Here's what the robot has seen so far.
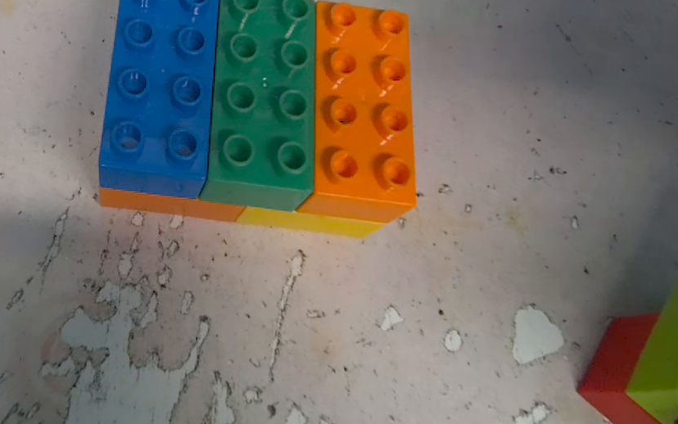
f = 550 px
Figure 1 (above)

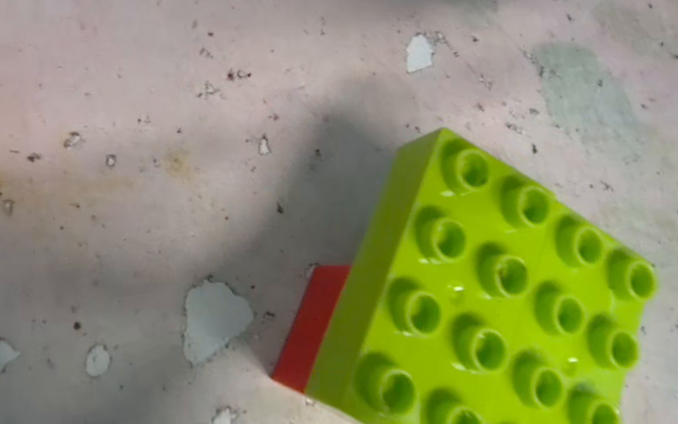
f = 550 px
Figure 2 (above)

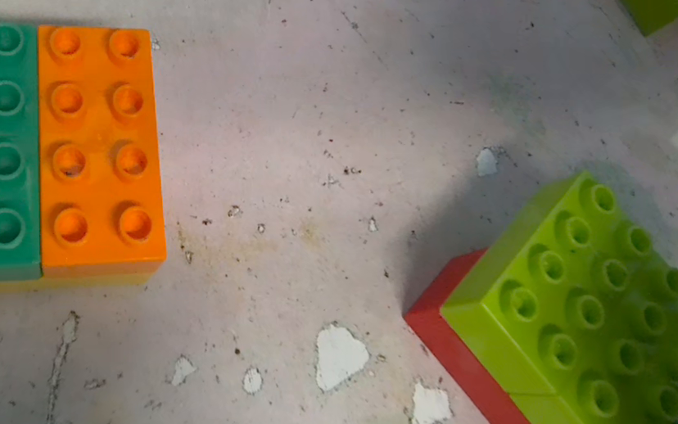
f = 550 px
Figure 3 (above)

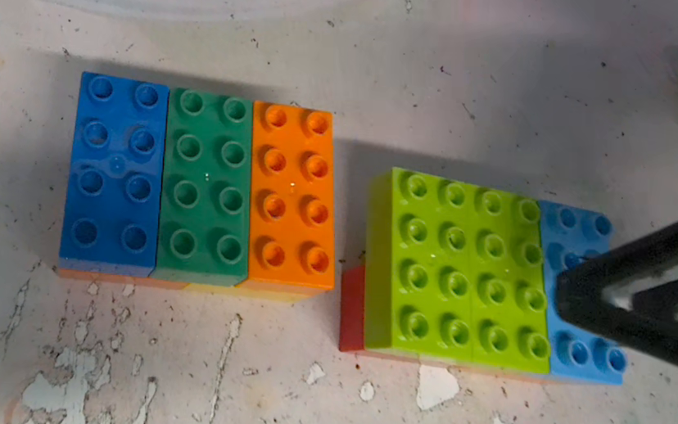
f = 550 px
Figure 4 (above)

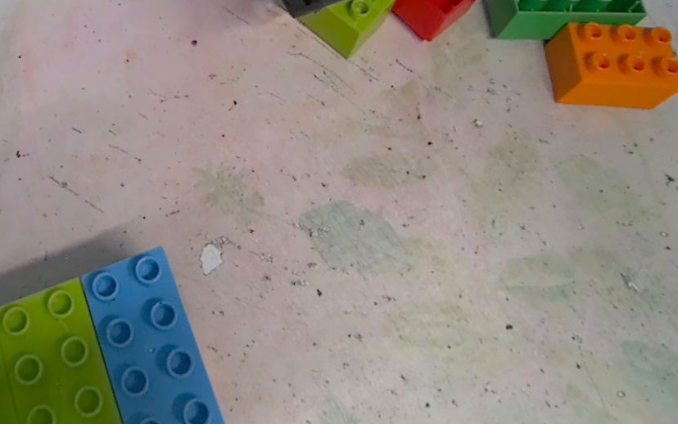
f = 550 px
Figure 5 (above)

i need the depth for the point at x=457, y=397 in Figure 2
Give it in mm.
128
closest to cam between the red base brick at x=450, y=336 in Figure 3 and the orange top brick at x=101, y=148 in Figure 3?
orange top brick
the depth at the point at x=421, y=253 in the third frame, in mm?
218
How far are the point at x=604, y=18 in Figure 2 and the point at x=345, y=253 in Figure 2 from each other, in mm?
126
